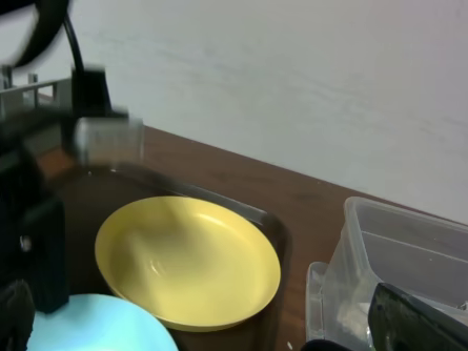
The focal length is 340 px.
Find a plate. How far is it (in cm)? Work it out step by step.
Position in the image: (189, 263)
Opposite edges: (113, 214), (262, 307)
Size in the image = sqrt((262 - 113)**2 + (307 - 214)**2) = 176 px
Physical size ~ 17.9 cm
Distance = focal length * physical size / size in the image = 340 * 17.9 / 176 = 34.6 cm
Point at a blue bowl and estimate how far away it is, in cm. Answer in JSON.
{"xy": [100, 339], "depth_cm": 24.4}
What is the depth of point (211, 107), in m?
0.609
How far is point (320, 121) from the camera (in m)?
0.558
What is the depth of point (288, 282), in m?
0.360
